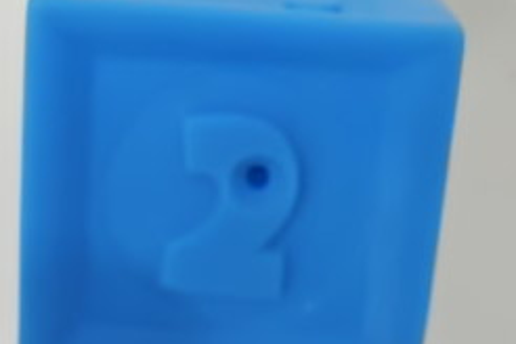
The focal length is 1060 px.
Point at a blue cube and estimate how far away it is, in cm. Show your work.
Position in the image: (244, 89)
Endpoints: (25, 142), (446, 170)
Size in pixels = sqrt((446 - 25)**2 + (170 - 142)**2) = 422 px
Physical size ~ 5.3 cm
Depth = focal length * physical size / size in pixels = 1060 * 5.3 / 422 = 13.3 cm
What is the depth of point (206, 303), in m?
0.14
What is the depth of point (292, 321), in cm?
14.0
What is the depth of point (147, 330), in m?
0.14
